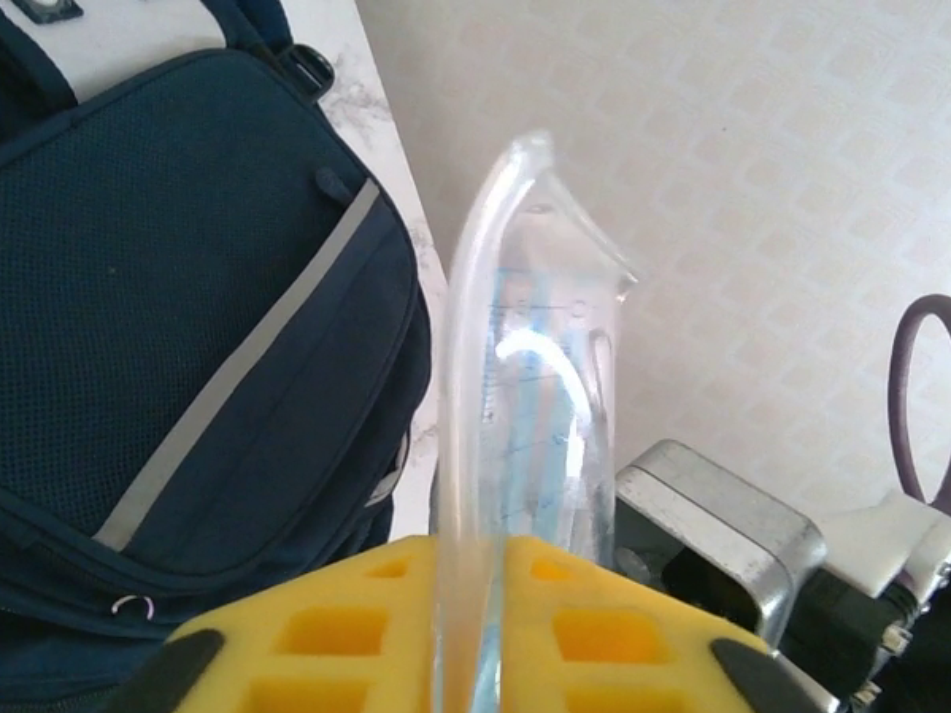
### Distance from the jaw tips to the backpack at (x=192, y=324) along the approach axis? Measure in mm.
152 millimeters.

### Distance from the jaw tips to the black plastic buckle at (x=305, y=64) along the approach axis? Measure in mm.
318 millimeters.

### In gripper terms, how much left/right and up/down until the tool tip points at the black plastic buckle at (x=305, y=64)? Measure in mm.
Left: 92 millimeters / up: 78 millimeters.

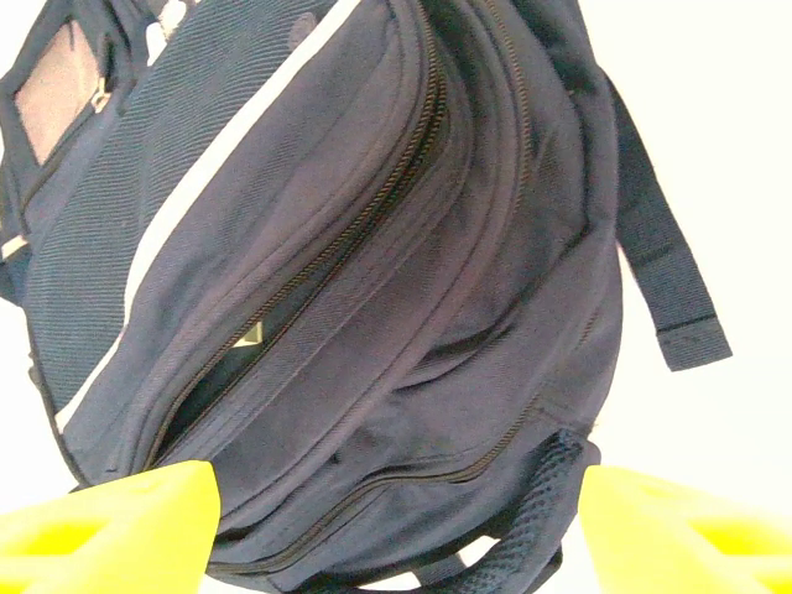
### Distance from the jaw tips to the long zipper at (x=298, y=550) along the approach axis? Measure in mm.
52 millimeters.

### Distance from the jaw tips to the backpack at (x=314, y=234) along the approach axis? Measure in mm.
63 millimeters.

### In gripper terms, how much left/right and up/down until the tool tip points at the long zipper at (x=298, y=550)? Measure in mm.
Left: 38 millimeters / down: 92 millimeters.

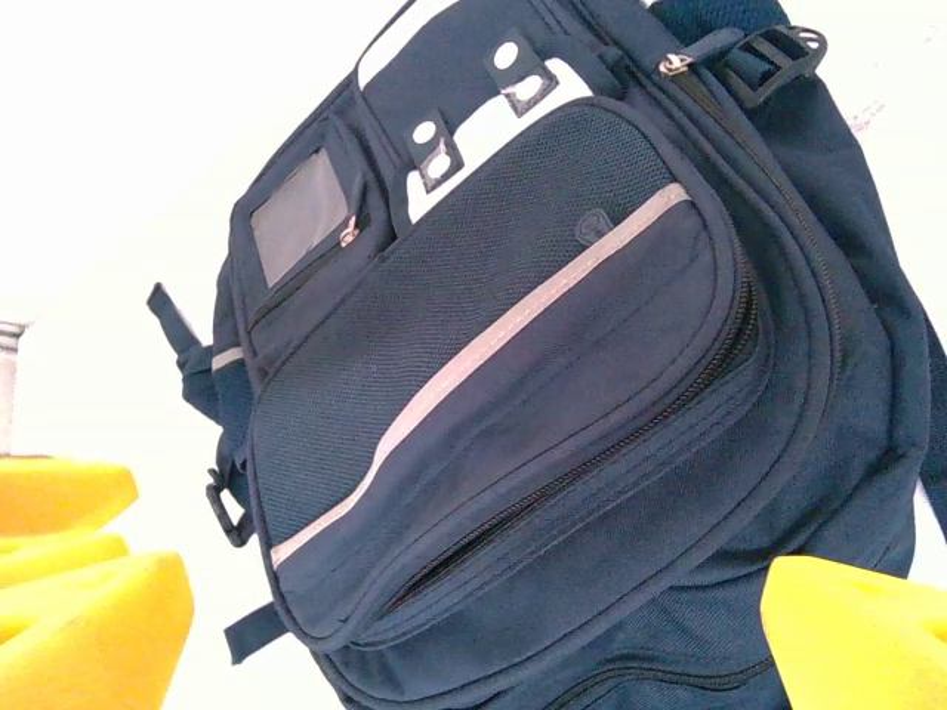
### Distance from the jaw tips to the black buckle at (x=784, y=52) along the approach axis? Measure in mm.
179 millimeters.

### Distance from the jaw tips to the zipper at (x=742, y=336) along the approach axis? Measure in mm.
80 millimeters.

### In gripper terms, how much left/right and up/down until the tool tip points at the black buckle at (x=784, y=52)? Measure in mm.
Right: 116 millimeters / up: 81 millimeters.

